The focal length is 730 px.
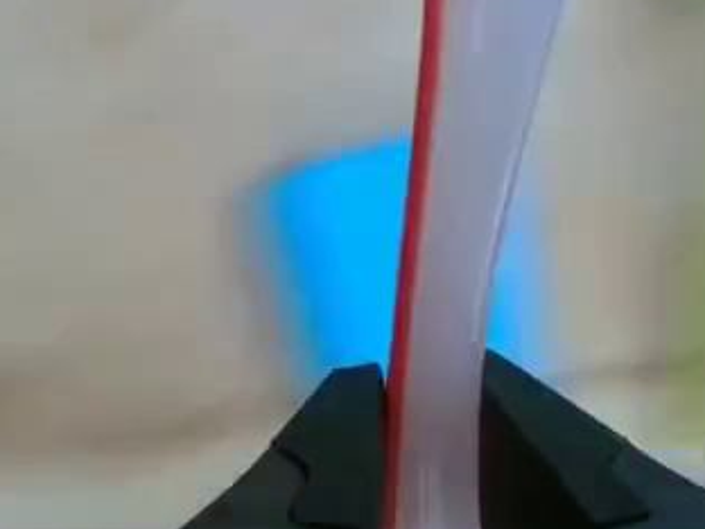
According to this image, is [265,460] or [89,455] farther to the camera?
[89,455]

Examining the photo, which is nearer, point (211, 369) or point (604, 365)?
point (211, 369)

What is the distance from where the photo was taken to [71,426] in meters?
0.17

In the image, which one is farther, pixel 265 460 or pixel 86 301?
pixel 86 301

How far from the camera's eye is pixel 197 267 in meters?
0.18

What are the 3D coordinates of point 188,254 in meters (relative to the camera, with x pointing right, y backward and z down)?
(-0.039, -0.176, -0.002)

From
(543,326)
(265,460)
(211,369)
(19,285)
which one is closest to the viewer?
(265,460)

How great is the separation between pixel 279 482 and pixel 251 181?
0.12 meters

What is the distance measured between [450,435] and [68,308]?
0.10 meters

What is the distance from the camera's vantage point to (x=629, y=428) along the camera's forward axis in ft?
0.84

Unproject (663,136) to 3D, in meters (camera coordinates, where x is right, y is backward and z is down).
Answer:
(0.106, -0.248, -0.044)

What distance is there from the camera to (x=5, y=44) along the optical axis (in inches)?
5.99

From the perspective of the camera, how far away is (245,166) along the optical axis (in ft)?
0.59

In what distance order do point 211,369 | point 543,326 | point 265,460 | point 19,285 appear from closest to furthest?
point 265,460 → point 19,285 → point 211,369 → point 543,326

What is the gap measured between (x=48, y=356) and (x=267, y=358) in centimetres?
5.3

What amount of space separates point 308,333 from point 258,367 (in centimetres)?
1.7

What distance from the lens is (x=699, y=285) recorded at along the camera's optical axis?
26.7cm

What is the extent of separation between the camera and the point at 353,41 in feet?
0.62

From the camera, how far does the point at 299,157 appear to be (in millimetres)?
187

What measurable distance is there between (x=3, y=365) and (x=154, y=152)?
0.189ft

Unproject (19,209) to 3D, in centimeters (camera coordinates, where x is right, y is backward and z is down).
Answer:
(-7.2, -15.7, -1.2)

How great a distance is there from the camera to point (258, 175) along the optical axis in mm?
182
